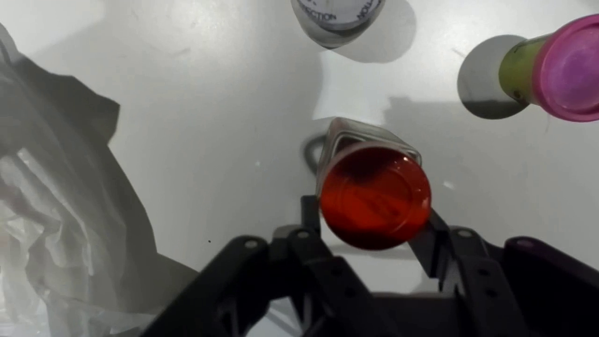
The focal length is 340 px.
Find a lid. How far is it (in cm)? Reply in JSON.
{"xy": [375, 194], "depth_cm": 13.6}
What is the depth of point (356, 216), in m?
0.138
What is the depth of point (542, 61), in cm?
17.0
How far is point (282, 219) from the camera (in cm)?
26.2
